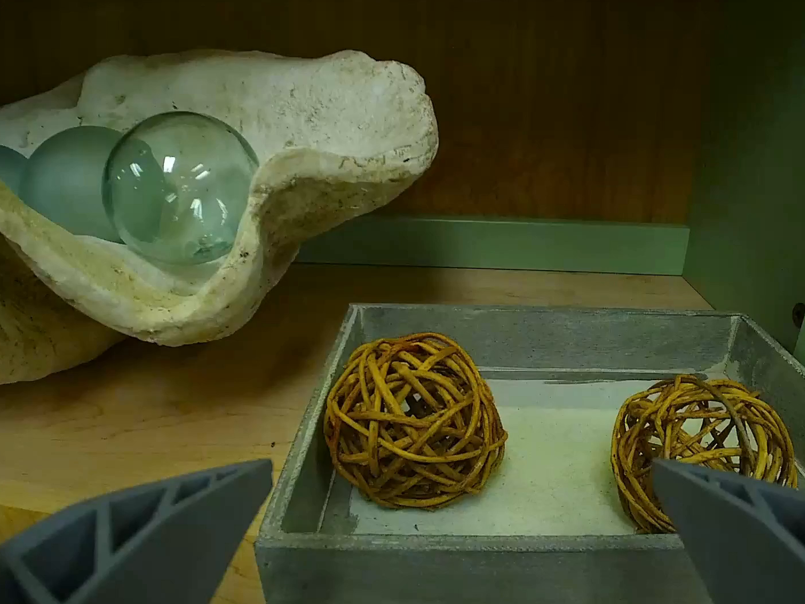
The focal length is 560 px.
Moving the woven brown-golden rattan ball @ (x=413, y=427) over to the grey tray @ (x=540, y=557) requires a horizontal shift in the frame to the right.
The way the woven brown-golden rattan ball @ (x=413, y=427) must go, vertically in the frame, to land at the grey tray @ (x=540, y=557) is down.
